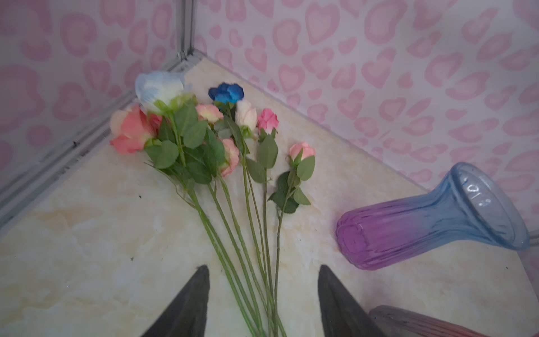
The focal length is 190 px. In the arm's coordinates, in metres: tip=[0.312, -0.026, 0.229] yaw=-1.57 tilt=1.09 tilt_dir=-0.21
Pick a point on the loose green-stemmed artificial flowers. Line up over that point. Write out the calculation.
Loose green-stemmed artificial flowers: pixel (227, 163)
Going straight down, the gripper lands at: (205, 291)
Gap right in the picture ≈ 0.003 m
Gap up in the picture ≈ 0.182 m
Picture right, in the arm's axes = (cos(yaw), sin(yaw)) = (cos(-1.57), sin(-1.57)) = (0.001, -1.000)
Picture up, in the arm's axes = (-sin(yaw), cos(yaw)) = (1.000, 0.001)
Move = gap right × picture right + gap up × picture up = 0.003 × (0.001, -1.000) + 0.182 × (1.000, 0.001) = (0.182, -0.003) m
Goal = tip + move = (0.312, -0.026) + (0.182, -0.003) = (0.494, -0.029) m
Length of the move = √(0.182² + (-0.003)²) = 0.182 m
Lined up already (within 0.02 m)? 0.182 ≥ 0.02, so no
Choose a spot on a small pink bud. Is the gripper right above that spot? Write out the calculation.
Small pink bud: pixel (306, 152)
Going straight down, the gripper lands at: (205, 291)
Gap right in the picture ≈ 0.168 m
Gap up in the picture ≈ 0.242 m
Picture right, in the arm's axes = (cos(yaw), sin(yaw)) = (cos(-1.57), sin(-1.57)) = (0.001, -1.000)
Picture up, in the arm's axes = (-sin(yaw), cos(yaw)) = (1.000, 0.001)
Move = gap right × picture right + gap up × picture up = 0.168 × (0.001, -1.000) + 0.242 × (1.000, 0.001) = (0.242, -0.168) m
Goal = tip + move = (0.312, -0.026) + (0.242, -0.168) = (0.554, -0.194) m
Length of the move = √(0.242² + (-0.168)²) = 0.295 m
Lined up (within 0.02 m)? 0.295 ≥ 0.02, so no
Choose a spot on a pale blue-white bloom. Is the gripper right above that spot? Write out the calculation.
Pale blue-white bloom: pixel (158, 88)
Going straight down, the gripper lands at: (205, 291)
Gap right in the picture ≈ -0.120 m
Gap up in the picture ≈ 0.241 m
Picture right, in the arm's axes = (cos(yaw), sin(yaw)) = (cos(-1.57), sin(-1.57)) = (0.001, -1.000)
Picture up, in the arm's axes = (-sin(yaw), cos(yaw)) = (1.000, 0.001)
Move = gap right × picture right + gap up × picture up = -0.120 × (0.001, -1.000) + 0.241 × (1.000, 0.001) = (0.241, 0.120) m
Goal = tip + move = (0.312, -0.026) + (0.241, 0.120) = (0.553, 0.094) m
Length of the move = √(0.241² + 0.120²) = 0.269 m
Lined up (within 0.02 m)? 0.269 ≥ 0.02, so no
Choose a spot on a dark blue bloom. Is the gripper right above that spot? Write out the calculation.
Dark blue bloom: pixel (225, 93)
Going straight down, the gripper lands at: (205, 291)
Gap right in the picture ≈ -0.019 m, ignoring height (the point only appears right of the landing spot because of the viewpoint)
Gap up in the picture ≈ 0.332 m
Picture right, in the arm's axes = (cos(yaw), sin(yaw)) = (cos(-1.57), sin(-1.57)) = (0.001, -1.000)
Picture up, in the arm's axes = (-sin(yaw), cos(yaw)) = (1.000, 0.001)
Move = gap right × picture right + gap up × picture up = -0.019 × (0.001, -1.000) + 0.332 × (1.000, 0.001) = (0.332, 0.019) m
Goal = tip + move = (0.312, -0.026) + (0.332, 0.019) = (0.644, -0.007) m
Length of the move = √(0.332² + 0.019²) = 0.333 m
Lined up (within 0.02 m)? 0.333 ≥ 0.02, so no
